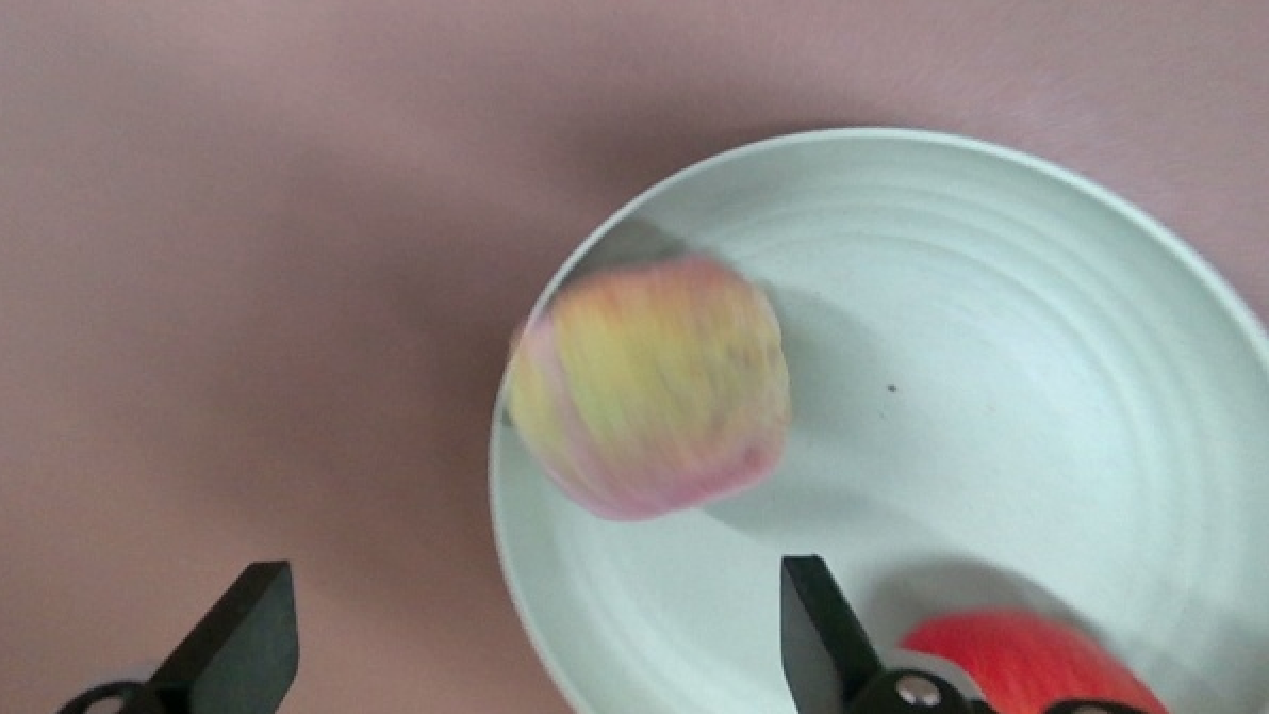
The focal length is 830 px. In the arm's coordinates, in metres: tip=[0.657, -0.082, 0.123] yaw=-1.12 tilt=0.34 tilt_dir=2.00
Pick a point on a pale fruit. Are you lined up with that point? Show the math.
Pale fruit: pixel (650, 386)
Where the gripper would land: (625, 473)
Error right in the picture ≈ 0.007 m
Error up in the picture ≈ 0.024 m
Picture right, in the arm's axes = (cos(yaw), sin(yaw)) = (cos(-1.12), sin(-1.12)) = (0.436, -0.900)
Picture up, in the arm's axes = (-sin(yaw), cos(yaw)) = (0.900, 0.436)
Move = error right · picture right + error up · picture up = 0.007 · (0.436, -0.900) + 0.024 · (0.900, 0.436) = (0.025, 0.004) m
New position = tip + move = (0.657, -0.082) + (0.025, 0.004) = (0.682, -0.078) m
Length of the move = √(0.025² + 0.004²) = 0.025 m
Lined up (within 0.02 m)? 0.025 ≥ 0.02, so no
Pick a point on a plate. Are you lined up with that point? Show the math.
Plate: pixel (1014, 333)
Where the gripper would land: (625, 473)
Error right in the picture ≈ 0.100 m
Error up in the picture ≈ 0.033 m
Picture right, in the arm's axes = (cos(yaw), sin(yaw)) = (cos(-1.12), sin(-1.12)) = (0.436, -0.900)
Picture up, in the arm's axes = (-sin(yaw), cos(yaw)) = (0.900, 0.436)
Move = error right · picture right + error up · picture up = 0.100 · (0.436, -0.900) + 0.033 · (0.900, 0.436) = (0.073, -0.076) m
New position = tip + move = (0.657, -0.082) + (0.073, -0.076) = (0.730, -0.158) m
Length of the move = √(0.073² + (-0.076)²) = 0.105 m
Lined up (within 0.02 m)? 0.105 ≥ 0.02, so no
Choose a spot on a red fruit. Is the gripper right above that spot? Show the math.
Red fruit: pixel (1014, 674)
Where the gripper would land: (625, 473)
Error right in the picture ≈ 0.097 m
Error up in the picture ≈ -0.043 m
Picture right, in the arm's axes = (cos(yaw), sin(yaw)) = (cos(-1.12), sin(-1.12)) = (0.436, -0.900)
Picture up, in the arm's axes = (-sin(yaw), cos(yaw)) = (0.900, 0.436)
Move = error right · picture right + error up · picture up = 0.097 · (0.436, -0.900) + (-0.043) · (0.900, 0.436) = (0.004, -0.106) m
New position = tip + move = (0.657, -0.082) + (0.004, -0.106) = (0.661, -0.188) m
Length of the move = √(0.004² + (-0.106)²) = 0.106 m
Lined up (within 0.02 m)? 0.106 ≥ 0.02, so no
